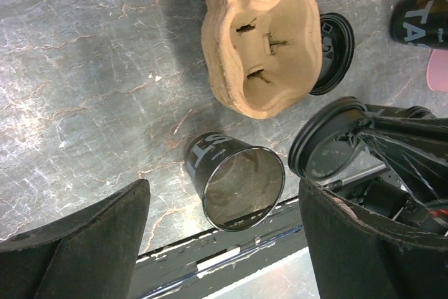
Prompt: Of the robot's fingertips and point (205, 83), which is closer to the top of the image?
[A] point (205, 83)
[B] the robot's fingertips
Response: A

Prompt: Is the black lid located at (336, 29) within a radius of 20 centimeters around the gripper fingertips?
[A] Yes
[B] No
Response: B

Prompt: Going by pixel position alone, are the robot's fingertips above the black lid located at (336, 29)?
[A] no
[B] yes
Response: A

